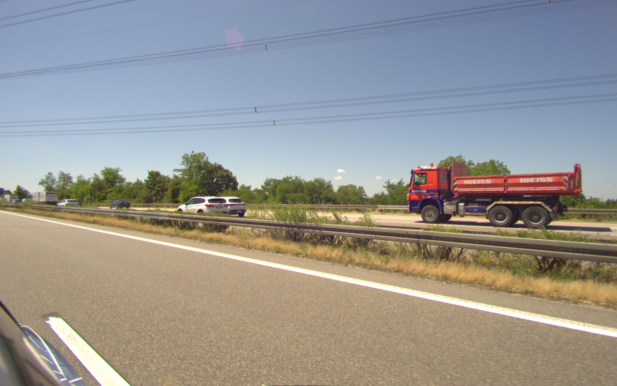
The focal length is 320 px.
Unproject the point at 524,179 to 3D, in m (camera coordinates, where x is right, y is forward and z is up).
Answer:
(10.68, 15.53, 0.58)

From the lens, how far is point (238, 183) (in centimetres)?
6044

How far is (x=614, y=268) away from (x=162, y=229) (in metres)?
15.1

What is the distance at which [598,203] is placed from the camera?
46.5ft

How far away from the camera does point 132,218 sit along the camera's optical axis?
1824cm

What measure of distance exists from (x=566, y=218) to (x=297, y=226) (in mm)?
13496

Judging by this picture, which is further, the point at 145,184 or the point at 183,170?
the point at 145,184

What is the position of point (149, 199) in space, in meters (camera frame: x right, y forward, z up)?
(-31.71, 66.07, -1.53)

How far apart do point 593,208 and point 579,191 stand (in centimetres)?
87

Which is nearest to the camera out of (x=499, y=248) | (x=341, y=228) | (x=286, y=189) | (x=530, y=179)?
(x=499, y=248)

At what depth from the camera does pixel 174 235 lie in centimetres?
1298

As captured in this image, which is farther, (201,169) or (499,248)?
(201,169)

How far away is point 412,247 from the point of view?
357 inches

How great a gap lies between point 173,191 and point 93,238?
5088cm

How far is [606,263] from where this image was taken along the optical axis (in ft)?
17.6

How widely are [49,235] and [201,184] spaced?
1754 inches

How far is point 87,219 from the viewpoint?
69.4 ft

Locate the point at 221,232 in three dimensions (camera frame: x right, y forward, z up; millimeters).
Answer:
(-3295, 12799, -1584)

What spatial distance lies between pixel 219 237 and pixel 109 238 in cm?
408

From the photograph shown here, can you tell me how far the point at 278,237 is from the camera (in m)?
10.6

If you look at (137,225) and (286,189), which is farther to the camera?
(286,189)

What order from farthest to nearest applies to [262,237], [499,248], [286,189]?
[286,189] > [262,237] > [499,248]

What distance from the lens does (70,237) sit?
12.4 metres
